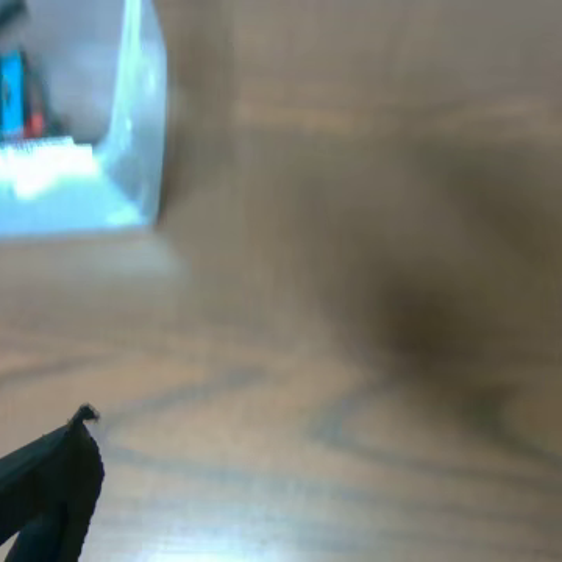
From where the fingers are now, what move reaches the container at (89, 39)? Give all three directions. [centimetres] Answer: left by 20.3 cm / up by 7.9 cm / forward by 37.7 cm
